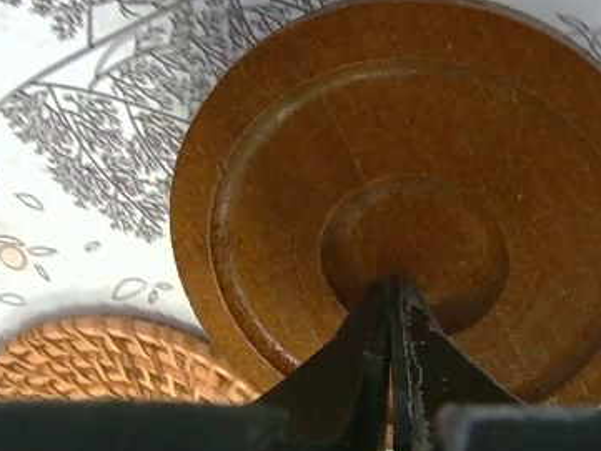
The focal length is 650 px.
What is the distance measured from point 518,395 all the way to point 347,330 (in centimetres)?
5.8

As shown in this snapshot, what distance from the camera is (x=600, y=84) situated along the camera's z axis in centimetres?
11.4

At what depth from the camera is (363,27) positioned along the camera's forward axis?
121 mm

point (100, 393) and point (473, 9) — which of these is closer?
point (473, 9)

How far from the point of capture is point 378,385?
3.51 inches

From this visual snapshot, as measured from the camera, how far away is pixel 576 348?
13.8 centimetres

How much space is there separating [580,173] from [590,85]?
0.059ft

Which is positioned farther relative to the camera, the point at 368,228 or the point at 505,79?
the point at 368,228

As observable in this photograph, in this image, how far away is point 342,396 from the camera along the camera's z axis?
0.083 m

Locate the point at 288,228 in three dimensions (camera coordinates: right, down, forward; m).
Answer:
(-0.002, 0.001, 0.145)

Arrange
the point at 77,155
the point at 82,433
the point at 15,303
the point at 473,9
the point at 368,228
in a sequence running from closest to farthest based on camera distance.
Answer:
the point at 82,433
the point at 473,9
the point at 368,228
the point at 77,155
the point at 15,303

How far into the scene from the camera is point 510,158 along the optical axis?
125mm

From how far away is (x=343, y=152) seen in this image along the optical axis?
13.4cm

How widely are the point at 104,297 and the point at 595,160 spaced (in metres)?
0.127

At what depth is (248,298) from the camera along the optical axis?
0.512 ft

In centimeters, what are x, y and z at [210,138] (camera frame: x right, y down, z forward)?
(-1.8, -1.8, 14.1)

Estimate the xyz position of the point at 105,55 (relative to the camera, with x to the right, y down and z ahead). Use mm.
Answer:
(-41, -37, 147)

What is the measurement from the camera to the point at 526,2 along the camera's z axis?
118 mm

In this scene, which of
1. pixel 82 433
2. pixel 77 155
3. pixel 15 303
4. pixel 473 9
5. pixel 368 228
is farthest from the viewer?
pixel 15 303

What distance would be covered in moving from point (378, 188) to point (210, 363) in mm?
69

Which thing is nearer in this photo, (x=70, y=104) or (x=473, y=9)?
(x=473, y=9)

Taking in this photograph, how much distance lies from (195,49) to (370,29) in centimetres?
4.0
